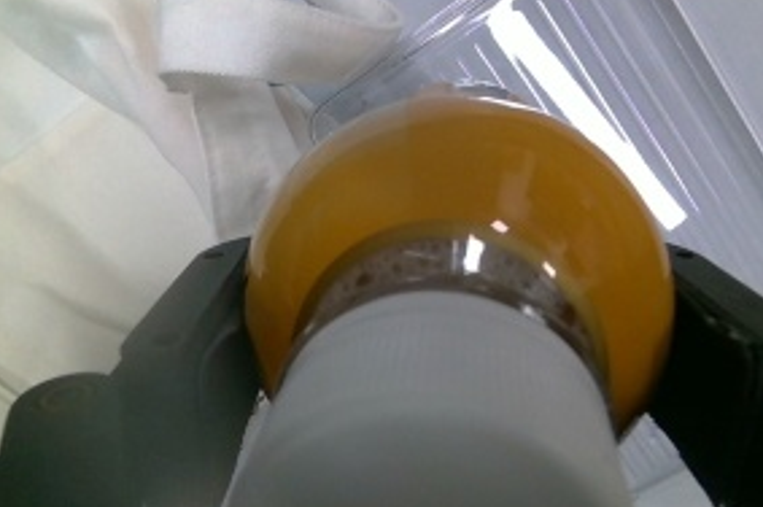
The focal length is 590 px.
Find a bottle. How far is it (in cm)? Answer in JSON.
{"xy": [430, 322], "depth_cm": 6.1}
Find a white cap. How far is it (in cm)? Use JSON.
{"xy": [432, 457], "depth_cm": 5.2}
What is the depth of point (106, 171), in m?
0.29
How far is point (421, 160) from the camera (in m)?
0.08
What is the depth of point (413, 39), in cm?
26.7
